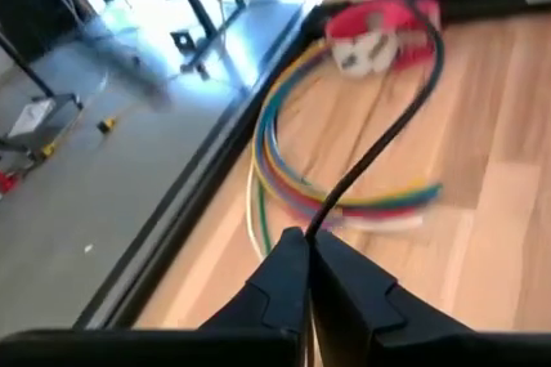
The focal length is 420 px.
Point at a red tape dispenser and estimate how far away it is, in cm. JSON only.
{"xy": [376, 34], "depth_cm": 47.4}
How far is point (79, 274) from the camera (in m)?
1.794
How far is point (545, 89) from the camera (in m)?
0.387
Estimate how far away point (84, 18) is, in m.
4.237
